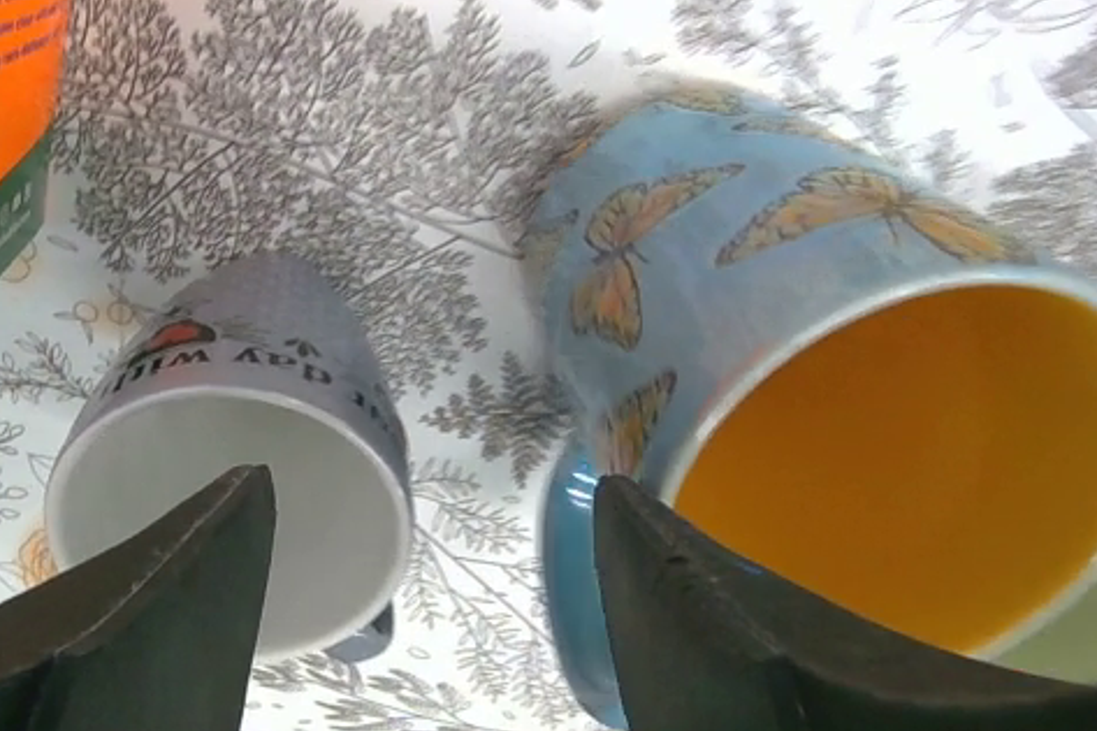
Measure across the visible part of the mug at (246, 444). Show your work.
True span ≈ 6.3 cm
Edges: (105, 378), (412, 522)
Span in pixels = √((412 - 105)² + (522 - 378)²) = 339 px
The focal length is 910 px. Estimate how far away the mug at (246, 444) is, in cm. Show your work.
Depth = focal length · true span / span in pixels = 910 · 6.3 / 339 = 16.9 cm
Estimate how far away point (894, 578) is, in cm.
17.3
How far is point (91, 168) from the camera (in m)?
0.224
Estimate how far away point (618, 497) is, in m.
0.130
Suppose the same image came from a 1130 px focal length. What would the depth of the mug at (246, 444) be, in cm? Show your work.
Depth = focal length · true span / span in pixels = 1130 · 6.3 / 339 = 21.0 cm
